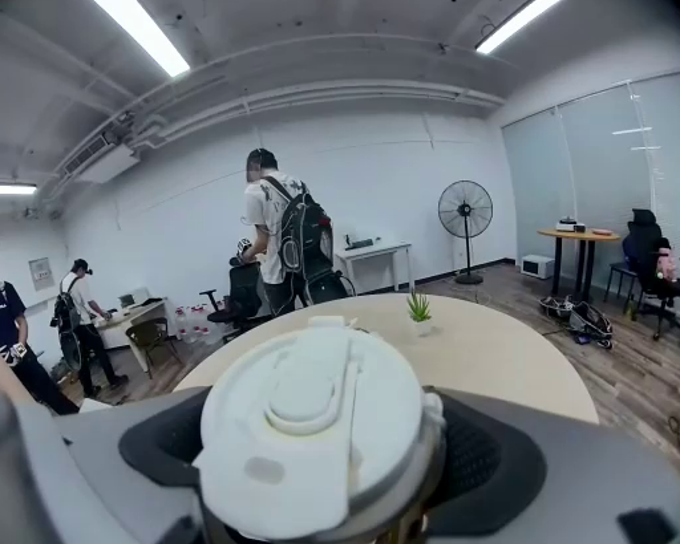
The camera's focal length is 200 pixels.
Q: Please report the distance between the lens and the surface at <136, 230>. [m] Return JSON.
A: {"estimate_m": 2.09}
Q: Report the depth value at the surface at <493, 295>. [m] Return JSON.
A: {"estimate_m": 2.19}
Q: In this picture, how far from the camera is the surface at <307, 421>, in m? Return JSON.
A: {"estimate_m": 0.06}
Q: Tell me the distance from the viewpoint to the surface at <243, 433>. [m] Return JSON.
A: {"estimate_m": 0.05}
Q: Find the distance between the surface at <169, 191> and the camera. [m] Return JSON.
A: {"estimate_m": 2.14}
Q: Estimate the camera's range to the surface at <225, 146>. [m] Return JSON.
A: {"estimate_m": 2.19}
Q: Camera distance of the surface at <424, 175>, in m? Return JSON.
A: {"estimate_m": 2.68}
